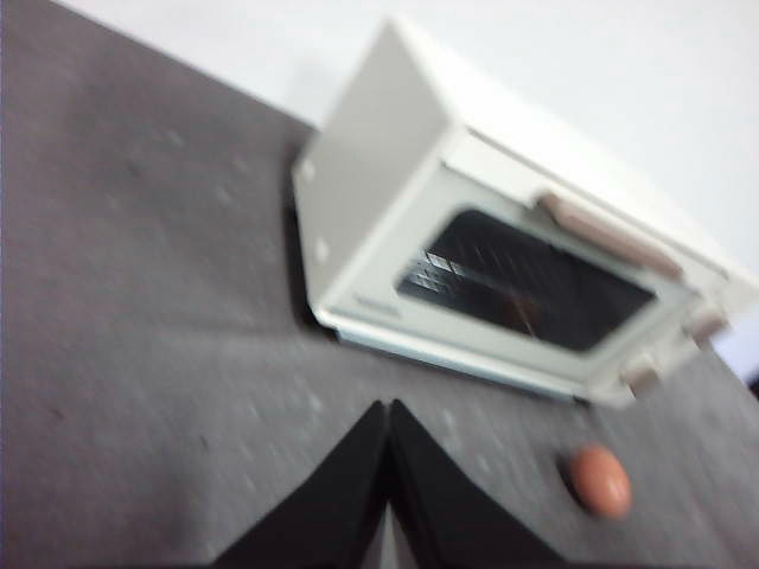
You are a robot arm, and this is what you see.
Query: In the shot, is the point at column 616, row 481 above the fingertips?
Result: no
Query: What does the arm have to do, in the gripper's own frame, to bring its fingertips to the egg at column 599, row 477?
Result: 17.2 centimeters to the right, 23.3 centimeters down, 25.7 centimeters forward
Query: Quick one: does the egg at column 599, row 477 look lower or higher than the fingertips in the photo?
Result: lower
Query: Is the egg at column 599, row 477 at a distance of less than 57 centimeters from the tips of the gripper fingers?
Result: yes
